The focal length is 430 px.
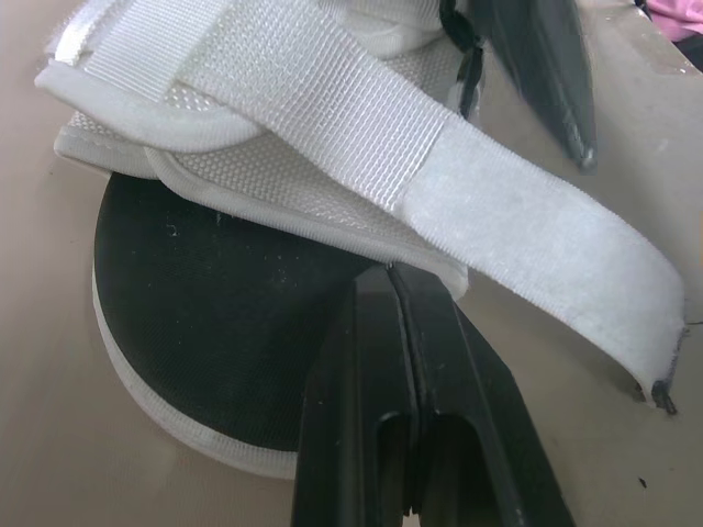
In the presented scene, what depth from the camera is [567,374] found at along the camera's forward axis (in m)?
0.097

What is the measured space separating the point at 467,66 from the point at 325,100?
45 mm

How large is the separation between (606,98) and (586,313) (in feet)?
0.425

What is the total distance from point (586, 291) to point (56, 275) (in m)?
0.125

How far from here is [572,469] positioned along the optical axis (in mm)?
86

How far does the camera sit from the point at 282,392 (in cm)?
8.9

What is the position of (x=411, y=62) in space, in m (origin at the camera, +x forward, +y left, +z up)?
(0.114, -0.015, 0.053)

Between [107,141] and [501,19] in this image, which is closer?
[501,19]

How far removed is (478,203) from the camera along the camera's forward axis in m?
0.087

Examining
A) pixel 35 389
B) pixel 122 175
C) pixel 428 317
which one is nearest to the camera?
pixel 428 317

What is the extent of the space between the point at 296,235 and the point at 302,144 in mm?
26

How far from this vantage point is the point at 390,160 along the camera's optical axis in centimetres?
8.7

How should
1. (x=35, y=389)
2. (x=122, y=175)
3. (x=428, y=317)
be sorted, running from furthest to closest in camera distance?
(x=122, y=175), (x=35, y=389), (x=428, y=317)

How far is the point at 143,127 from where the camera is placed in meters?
0.085

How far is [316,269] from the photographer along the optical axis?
0.334 ft

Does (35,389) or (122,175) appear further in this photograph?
(122,175)

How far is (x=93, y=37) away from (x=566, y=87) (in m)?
0.099

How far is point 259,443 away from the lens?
0.286ft

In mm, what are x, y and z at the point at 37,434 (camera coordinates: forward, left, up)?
(88, 65, -36)

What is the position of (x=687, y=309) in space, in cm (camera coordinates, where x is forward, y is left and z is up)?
(10.7, -8.4, -1.2)

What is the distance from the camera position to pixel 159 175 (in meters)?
0.104

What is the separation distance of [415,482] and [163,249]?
8.0 cm
